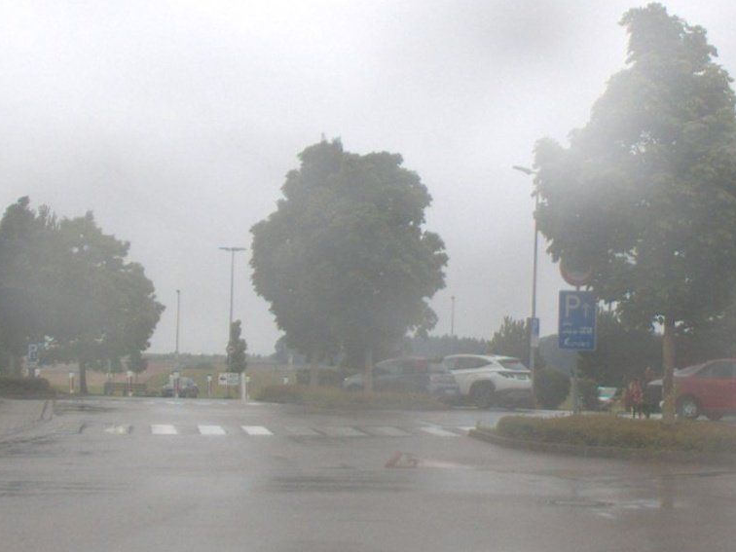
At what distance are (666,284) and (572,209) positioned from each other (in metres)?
1.82

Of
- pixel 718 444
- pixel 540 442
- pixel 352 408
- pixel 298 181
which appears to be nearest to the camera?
pixel 718 444

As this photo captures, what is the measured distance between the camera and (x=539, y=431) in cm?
2429

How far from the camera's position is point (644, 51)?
24.4 meters

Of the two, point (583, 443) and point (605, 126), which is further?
point (605, 126)

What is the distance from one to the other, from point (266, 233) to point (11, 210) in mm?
10861

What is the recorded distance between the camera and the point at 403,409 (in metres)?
42.9

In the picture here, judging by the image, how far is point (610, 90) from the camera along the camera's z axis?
81.8 feet

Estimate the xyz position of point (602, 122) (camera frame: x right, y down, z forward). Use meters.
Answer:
(3.73, -2.33, 24.99)

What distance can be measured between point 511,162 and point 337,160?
3026 centimetres

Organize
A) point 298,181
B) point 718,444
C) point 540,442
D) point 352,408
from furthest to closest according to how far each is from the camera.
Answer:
1. point 298,181
2. point 352,408
3. point 540,442
4. point 718,444

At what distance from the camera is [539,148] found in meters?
24.8

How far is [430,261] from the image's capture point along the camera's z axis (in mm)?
44534

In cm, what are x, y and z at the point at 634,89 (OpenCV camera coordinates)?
(401, -268, 2351)

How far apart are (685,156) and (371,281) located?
810 inches

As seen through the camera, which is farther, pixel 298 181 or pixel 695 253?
pixel 298 181

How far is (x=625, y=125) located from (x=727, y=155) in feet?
5.77

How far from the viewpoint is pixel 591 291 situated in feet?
81.0

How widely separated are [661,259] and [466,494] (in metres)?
9.71

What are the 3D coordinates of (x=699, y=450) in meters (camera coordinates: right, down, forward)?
(4.71, 2.35, 22.06)

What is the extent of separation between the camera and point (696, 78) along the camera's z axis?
79.1ft

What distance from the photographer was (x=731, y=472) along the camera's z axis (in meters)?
21.8
